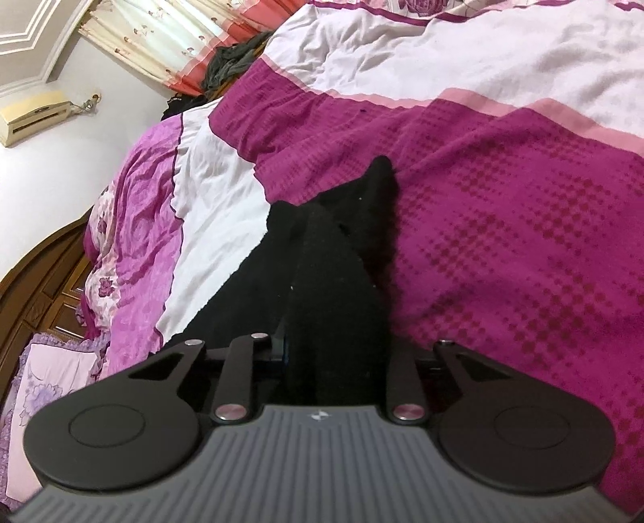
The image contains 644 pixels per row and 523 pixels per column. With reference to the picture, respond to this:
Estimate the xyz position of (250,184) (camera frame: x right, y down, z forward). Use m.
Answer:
(-0.111, -0.106, 0.457)

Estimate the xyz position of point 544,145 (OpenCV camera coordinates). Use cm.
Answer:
(11.7, -5.6, 11.7)

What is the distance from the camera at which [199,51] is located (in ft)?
6.538

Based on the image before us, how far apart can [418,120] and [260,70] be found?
0.471m

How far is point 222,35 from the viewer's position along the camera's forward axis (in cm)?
191.0

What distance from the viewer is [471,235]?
0.127m

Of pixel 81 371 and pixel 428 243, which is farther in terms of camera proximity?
pixel 81 371

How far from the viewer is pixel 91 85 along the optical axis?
1881 millimetres

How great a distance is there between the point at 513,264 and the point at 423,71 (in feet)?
0.832

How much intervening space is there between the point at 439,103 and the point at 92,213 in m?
1.432

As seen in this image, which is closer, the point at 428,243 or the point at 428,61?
the point at 428,243

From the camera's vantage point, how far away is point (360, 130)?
268 millimetres

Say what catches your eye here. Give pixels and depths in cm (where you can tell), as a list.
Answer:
- black garment [342, 262]
- dark magenta woven blanket [503, 221]: 11.7 cm
- curtain [161, 40]: 180.8 cm
- air conditioner [32, 117]

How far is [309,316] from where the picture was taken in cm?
9.7

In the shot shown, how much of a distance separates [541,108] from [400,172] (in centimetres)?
10.7

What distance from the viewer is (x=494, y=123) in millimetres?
140

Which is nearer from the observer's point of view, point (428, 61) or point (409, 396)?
point (409, 396)

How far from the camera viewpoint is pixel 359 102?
333mm
